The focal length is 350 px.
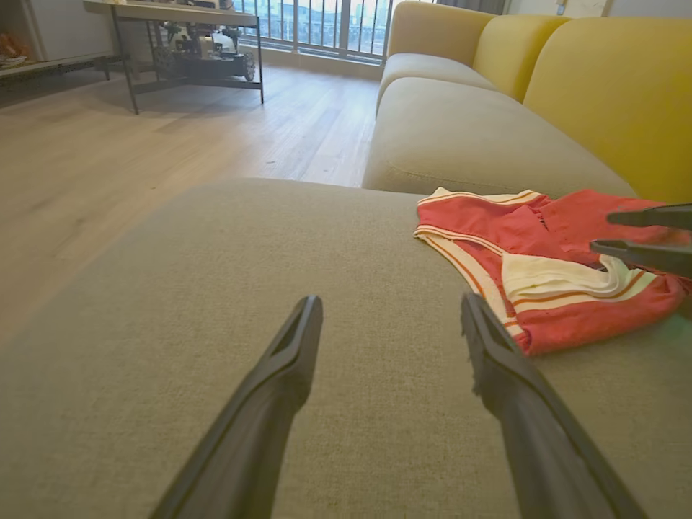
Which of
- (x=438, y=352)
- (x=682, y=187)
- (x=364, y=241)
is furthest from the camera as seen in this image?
(x=682, y=187)

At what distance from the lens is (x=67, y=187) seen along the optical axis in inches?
47.11

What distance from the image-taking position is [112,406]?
20.4cm

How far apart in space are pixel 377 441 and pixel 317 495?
40 mm

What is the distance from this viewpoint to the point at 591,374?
0.716 ft

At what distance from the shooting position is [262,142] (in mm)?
1691

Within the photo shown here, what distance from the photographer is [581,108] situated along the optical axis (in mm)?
989

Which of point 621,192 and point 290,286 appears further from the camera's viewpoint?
point 621,192

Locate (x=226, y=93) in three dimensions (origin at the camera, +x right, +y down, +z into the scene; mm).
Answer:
(-753, -1064, 2400)

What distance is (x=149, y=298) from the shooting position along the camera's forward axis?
0.277m

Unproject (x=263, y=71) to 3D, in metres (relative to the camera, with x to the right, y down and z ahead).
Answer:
(-0.695, -1.618, 3.185)

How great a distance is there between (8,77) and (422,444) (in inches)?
117.26

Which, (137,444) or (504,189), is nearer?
(137,444)

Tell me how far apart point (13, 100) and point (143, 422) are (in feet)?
8.088

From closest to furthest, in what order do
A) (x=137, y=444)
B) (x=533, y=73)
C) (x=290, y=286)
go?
1. (x=137, y=444)
2. (x=290, y=286)
3. (x=533, y=73)

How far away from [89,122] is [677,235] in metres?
2.115

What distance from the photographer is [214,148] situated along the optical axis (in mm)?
1568

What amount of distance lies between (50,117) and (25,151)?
1.407ft

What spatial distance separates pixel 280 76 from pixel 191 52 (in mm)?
715

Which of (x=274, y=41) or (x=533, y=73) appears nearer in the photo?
(x=533, y=73)

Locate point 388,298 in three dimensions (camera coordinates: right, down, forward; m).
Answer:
(0.034, 0.031, 0.273)

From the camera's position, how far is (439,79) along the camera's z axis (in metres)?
1.589

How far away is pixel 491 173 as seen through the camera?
634 millimetres
